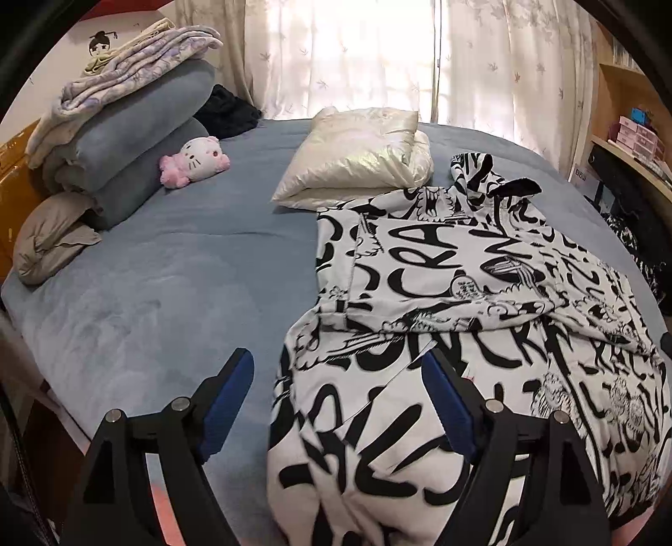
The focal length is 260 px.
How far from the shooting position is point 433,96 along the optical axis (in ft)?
3.273

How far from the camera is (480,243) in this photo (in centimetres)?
36.7

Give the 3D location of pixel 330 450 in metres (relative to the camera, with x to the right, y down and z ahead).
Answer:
(-0.003, 0.128, 0.171)

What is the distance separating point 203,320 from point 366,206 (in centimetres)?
30.9

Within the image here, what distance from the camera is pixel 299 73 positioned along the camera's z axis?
3.314 feet

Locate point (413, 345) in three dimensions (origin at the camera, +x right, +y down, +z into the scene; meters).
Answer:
(0.086, 0.066, 0.268)

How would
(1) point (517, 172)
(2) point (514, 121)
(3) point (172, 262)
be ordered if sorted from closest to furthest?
(3) point (172, 262) → (1) point (517, 172) → (2) point (514, 121)

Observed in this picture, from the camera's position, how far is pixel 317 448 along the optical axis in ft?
0.562

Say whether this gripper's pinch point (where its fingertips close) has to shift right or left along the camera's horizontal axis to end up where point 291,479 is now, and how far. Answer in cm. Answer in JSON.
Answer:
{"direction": "left", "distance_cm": 3.1}

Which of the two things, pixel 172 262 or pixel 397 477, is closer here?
pixel 397 477

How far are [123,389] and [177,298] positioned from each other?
0.519ft

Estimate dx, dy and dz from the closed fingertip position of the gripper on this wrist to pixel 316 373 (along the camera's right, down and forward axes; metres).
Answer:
(-0.018, 0.053, 0.117)

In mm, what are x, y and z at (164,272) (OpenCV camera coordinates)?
(-290, -21, 373)

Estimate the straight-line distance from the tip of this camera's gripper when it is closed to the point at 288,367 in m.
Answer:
0.109

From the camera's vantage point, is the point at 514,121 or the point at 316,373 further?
the point at 514,121

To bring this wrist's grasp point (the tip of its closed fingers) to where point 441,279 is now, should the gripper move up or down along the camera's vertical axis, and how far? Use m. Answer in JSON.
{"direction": "up", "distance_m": 0.043}

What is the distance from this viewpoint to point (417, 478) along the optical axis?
0.151 m

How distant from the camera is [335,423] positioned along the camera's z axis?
0.654 ft

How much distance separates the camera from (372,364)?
25.2 centimetres

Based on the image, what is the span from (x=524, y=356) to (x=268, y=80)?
156.1 cm

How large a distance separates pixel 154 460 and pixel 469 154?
2.565 feet

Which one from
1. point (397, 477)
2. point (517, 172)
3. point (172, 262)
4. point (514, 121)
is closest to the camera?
point (397, 477)

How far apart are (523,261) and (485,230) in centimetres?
8.9

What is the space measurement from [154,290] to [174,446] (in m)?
0.378

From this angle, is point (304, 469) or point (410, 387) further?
point (410, 387)

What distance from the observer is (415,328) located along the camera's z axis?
0.884ft

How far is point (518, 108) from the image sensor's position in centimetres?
83.9
